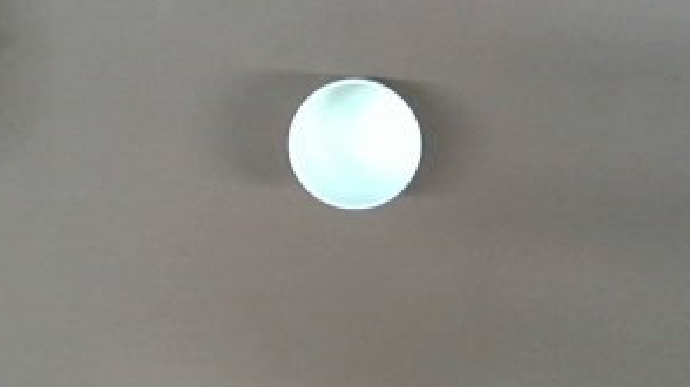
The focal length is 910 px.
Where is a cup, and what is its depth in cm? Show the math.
Position in the image: (357, 137)
Edges: (289, 144), (421, 144)
Apparent span = 421 - 289 = 132 px
True span ~ 7.6 cm
Depth = focal length * true span / apparent span = 910 * 7.6 / 132 = 52.4 cm
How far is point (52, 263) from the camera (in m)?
0.635
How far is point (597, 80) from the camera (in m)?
0.598
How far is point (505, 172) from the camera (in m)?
0.611
